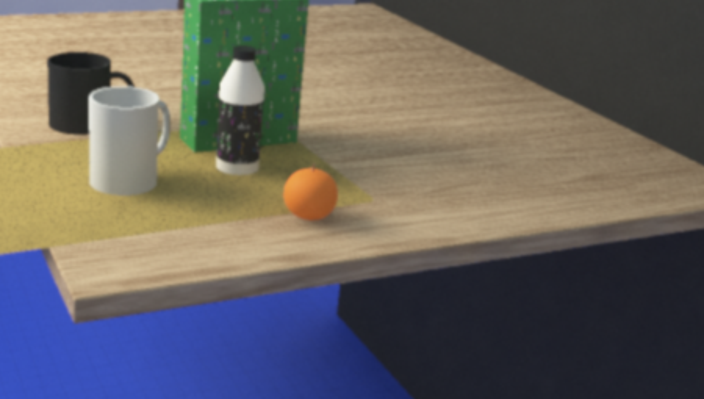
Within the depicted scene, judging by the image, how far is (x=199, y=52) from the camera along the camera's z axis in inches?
51.71

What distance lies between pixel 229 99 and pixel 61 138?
27.0 cm

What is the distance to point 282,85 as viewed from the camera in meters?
1.397

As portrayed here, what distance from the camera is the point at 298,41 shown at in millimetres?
1381

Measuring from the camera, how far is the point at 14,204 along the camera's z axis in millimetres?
1165

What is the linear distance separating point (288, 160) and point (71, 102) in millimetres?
316

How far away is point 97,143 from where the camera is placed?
47.22 inches

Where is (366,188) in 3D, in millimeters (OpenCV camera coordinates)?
(19, -15, 1318)

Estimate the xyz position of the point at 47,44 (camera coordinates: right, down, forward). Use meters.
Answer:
(-0.557, -0.284, 1.788)

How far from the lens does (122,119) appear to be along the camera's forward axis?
117.9 cm

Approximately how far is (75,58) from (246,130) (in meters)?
0.321

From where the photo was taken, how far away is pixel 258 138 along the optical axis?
1.315m

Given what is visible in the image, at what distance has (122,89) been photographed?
1.247 meters

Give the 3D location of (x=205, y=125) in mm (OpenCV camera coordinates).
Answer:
(-201, -101, 1362)

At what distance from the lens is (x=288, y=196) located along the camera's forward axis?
1186 millimetres
